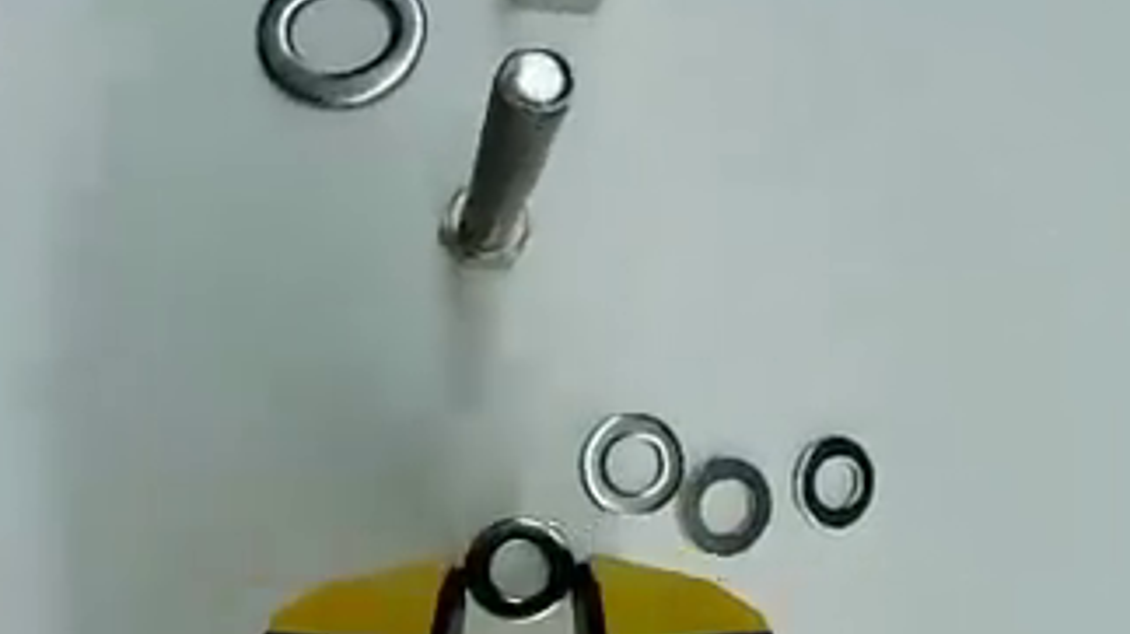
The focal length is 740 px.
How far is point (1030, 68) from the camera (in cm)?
17.4
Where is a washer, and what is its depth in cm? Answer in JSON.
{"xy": [341, 89], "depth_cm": 14.5}
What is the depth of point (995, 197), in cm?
15.9
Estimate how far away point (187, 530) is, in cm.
12.0
